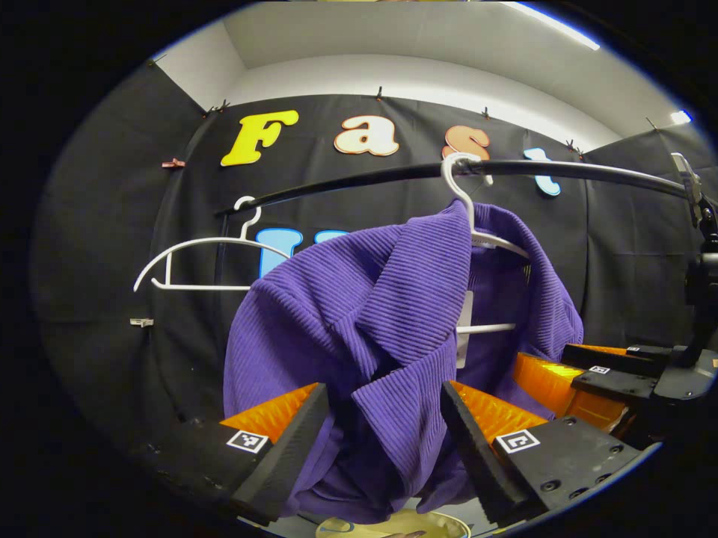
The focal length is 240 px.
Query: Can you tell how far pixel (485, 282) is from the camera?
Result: approximately 21.8 cm
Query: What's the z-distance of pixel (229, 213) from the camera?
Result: approximately 44.1 cm
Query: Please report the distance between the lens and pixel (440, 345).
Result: approximately 16.0 cm
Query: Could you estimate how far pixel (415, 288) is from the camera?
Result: approximately 16.6 cm
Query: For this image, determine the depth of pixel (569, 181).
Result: approximately 69.3 cm
